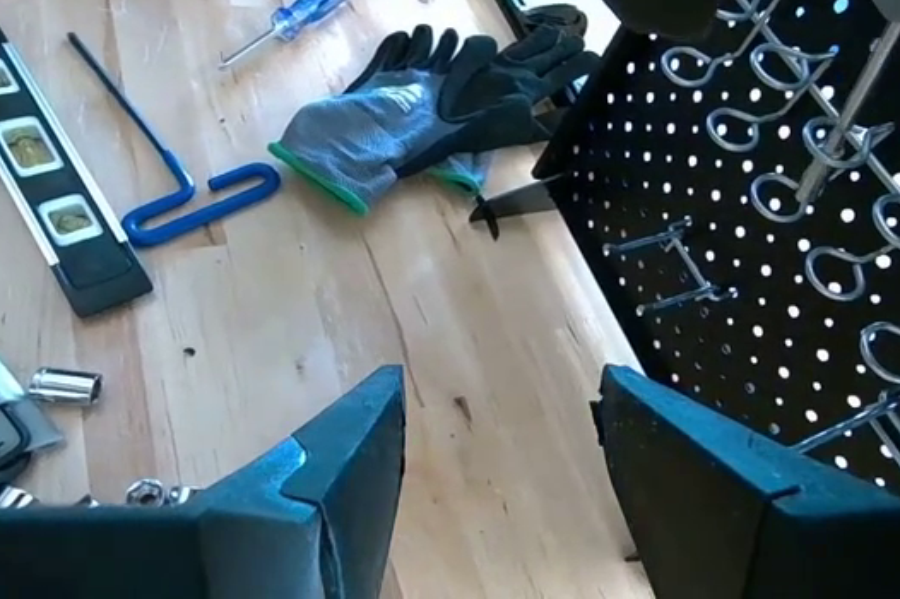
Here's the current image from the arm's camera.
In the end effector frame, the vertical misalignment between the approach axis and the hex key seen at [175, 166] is 0.7 centimetres up.
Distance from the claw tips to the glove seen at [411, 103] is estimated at 35.6 centimetres.
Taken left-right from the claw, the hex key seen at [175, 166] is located 19.2 centimetres to the left.
